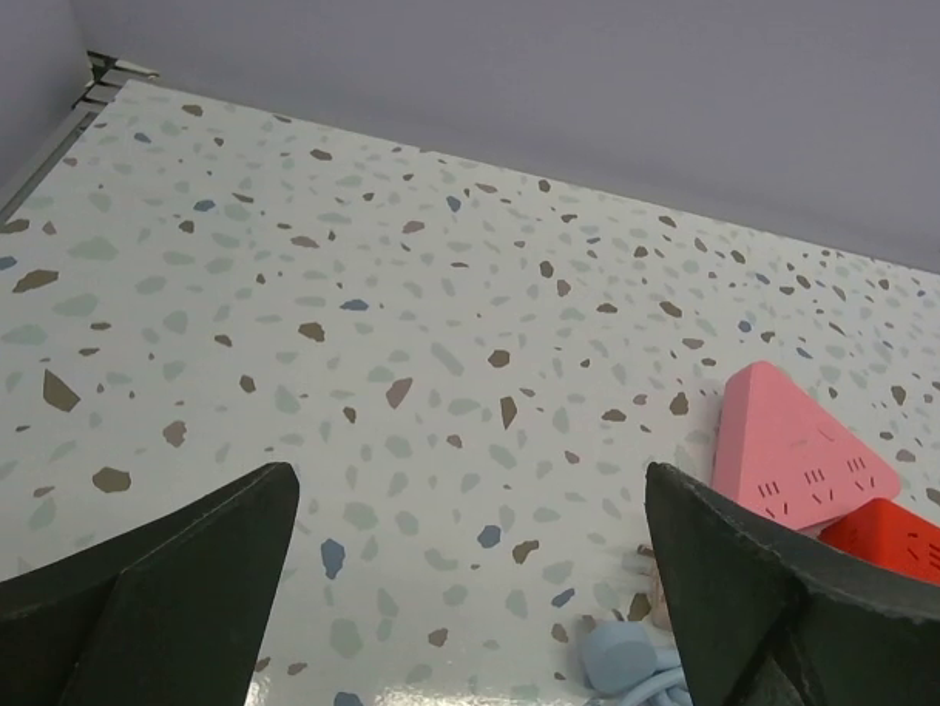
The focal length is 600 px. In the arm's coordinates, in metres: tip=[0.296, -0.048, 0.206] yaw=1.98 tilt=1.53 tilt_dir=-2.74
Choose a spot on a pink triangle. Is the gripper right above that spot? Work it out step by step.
Pink triangle: at (789, 462)
Spot straight below the gripper: (389, 669)
Error right in the picture ≈ 0.243 m
Error up in the picture ≈ 0.129 m
Picture right, in the arm's axes = (cos(yaw), sin(yaw)) = (cos(1.98), sin(1.98)) = (-0.398, 0.917)
Picture up, in the arm's axes = (-sin(yaw), cos(yaw)) = (-0.917, -0.398)
Move = error right · picture right + error up · picture up = 0.243 · (-0.398, 0.917) + 0.129 · (-0.917, -0.398) = (-0.215, 0.171) m
Goal = tip + move = (0.296, -0.048) + (-0.215, 0.171) = (0.081, 0.123) m
Length of the move = √((-0.215)² + 0.171²) = 0.275 m
Lined up (within 0.02 m)? 0.275 ≥ 0.02, so no
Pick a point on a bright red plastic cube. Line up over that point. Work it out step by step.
Bright red plastic cube: at (882, 533)
Spot straight below the gripper: (389, 669)
Error right in the picture ≈ 0.273 m
Error up in the picture ≈ 0.074 m
Picture right, in the arm's axes = (cos(yaw), sin(yaw)) = (cos(1.98), sin(1.98)) = (-0.398, 0.917)
Picture up, in the arm's axes = (-sin(yaw), cos(yaw)) = (-0.917, -0.398)
Move = error right · picture right + error up · picture up = 0.273 · (-0.398, 0.917) + 0.074 · (-0.917, -0.398) = (-0.177, 0.221) m
Goal = tip + move = (0.296, -0.048) + (-0.177, 0.221) = (0.119, 0.173) m
Length of the move = √((-0.177)² + 0.221²) = 0.283 m
Already lined up (within 0.02 m)? 0.283 ≥ 0.02, so no
